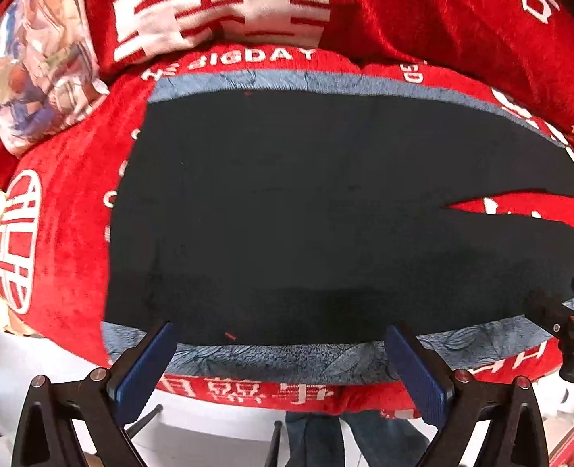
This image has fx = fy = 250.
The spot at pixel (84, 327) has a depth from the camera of 0.208 meters.
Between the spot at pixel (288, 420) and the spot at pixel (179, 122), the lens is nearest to the spot at pixel (179, 122).
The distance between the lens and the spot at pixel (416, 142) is 0.240 meters.
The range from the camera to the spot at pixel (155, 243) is 0.204 meters.
